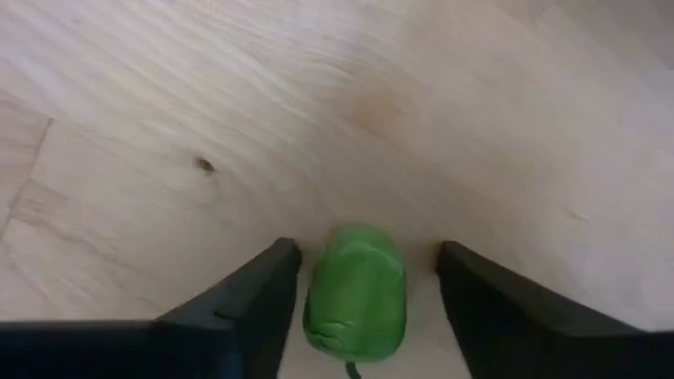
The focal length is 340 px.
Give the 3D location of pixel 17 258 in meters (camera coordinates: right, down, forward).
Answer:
(-0.105, 0.022, 0.110)

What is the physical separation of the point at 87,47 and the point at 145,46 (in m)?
0.02

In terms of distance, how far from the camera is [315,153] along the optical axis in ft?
0.34

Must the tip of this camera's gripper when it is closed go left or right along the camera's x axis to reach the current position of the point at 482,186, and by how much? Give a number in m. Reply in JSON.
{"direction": "right", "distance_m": 0.034}

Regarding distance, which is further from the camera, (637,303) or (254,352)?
(637,303)

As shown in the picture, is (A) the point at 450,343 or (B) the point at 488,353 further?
(A) the point at 450,343

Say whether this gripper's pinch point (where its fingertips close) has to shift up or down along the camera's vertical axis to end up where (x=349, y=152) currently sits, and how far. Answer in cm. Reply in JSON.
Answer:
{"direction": "up", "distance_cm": 3.0}

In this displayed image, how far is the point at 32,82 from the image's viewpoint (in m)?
0.10

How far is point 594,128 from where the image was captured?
0.329 feet

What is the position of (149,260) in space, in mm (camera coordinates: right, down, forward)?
(-62, 23, 110)

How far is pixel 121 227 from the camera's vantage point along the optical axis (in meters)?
0.11

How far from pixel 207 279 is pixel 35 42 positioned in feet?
0.28

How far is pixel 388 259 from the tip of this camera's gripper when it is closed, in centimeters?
1.7

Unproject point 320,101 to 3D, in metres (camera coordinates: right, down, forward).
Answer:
(-0.005, -0.026, 0.099)

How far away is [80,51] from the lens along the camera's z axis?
9.6cm

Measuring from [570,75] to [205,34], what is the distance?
0.341 feet

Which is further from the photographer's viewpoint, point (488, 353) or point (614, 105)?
point (614, 105)

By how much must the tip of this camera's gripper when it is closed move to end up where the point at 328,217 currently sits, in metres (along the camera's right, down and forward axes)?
(-0.014, -0.010, -0.002)

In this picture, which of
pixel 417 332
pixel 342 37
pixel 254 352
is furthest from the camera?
pixel 417 332

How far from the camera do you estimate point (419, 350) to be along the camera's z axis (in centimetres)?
11.8

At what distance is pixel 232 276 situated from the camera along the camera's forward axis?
0.247 feet

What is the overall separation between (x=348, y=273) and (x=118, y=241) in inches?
2.98

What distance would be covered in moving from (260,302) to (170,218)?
0.06 metres

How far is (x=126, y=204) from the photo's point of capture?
0.348 feet

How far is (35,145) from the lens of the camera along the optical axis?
102 millimetres

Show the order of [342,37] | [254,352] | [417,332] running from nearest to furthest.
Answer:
1. [254,352]
2. [342,37]
3. [417,332]

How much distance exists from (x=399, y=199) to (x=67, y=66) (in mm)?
104
